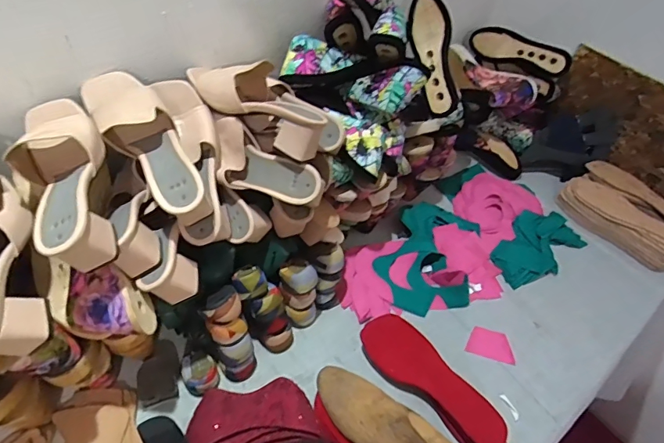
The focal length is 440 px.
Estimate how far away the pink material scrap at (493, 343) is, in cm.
75.8
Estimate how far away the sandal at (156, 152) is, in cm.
57.1
